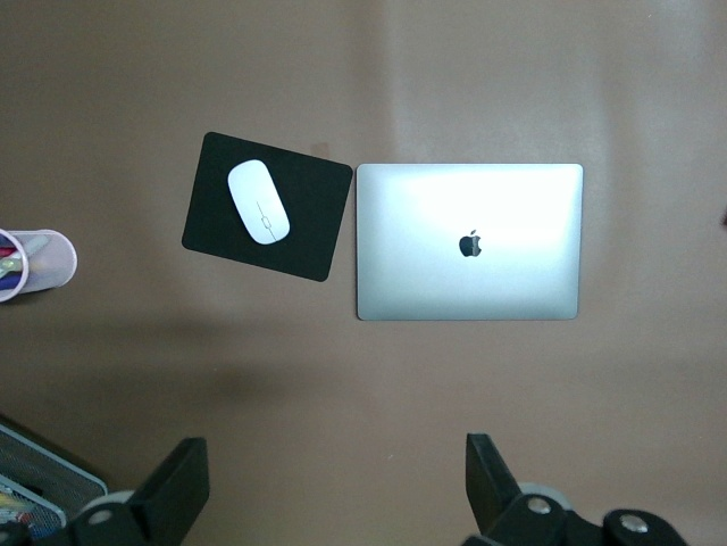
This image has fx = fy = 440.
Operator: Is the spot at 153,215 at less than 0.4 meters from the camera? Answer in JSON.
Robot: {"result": false}
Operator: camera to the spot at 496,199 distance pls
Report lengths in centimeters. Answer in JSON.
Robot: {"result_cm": 59.0}
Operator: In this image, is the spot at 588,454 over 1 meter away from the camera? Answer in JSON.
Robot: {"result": false}
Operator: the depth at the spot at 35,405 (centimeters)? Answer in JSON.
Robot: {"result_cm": 62.9}
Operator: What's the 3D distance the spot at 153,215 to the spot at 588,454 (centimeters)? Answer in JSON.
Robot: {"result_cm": 69.9}
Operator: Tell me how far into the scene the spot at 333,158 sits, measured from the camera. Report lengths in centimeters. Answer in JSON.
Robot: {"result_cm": 59.2}
